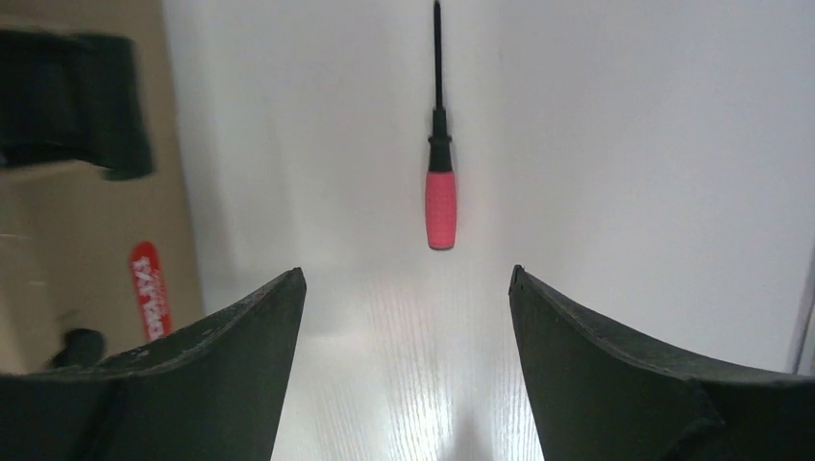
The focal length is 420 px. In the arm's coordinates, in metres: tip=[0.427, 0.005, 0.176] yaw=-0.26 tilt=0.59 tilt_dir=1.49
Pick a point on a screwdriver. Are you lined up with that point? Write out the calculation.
Screwdriver: at (439, 186)
Going straight down, the gripper lands at: (432, 193)
Error right in the picture ≈ 0.005 m
Error up in the picture ≈ 0.004 m
Picture right, in the arm's axes = (cos(yaw), sin(yaw)) = (cos(-0.26), sin(-0.26)) = (0.966, -0.257)
Picture up, in the arm's axes = (-sin(yaw), cos(yaw)) = (0.257, 0.966)
Move = error right · picture right + error up · picture up = 0.005 · (0.966, -0.257) + 0.004 · (0.257, 0.966) = (0.006, 0.003) m
Goal = tip + move = (0.427, 0.005) + (0.006, 0.003) = (0.433, 0.008) m
Distance to move = √(0.006² + 0.003²) = 0.007 m
Lined up (within 0.02 m)? 0.007 < 0.02, so yes
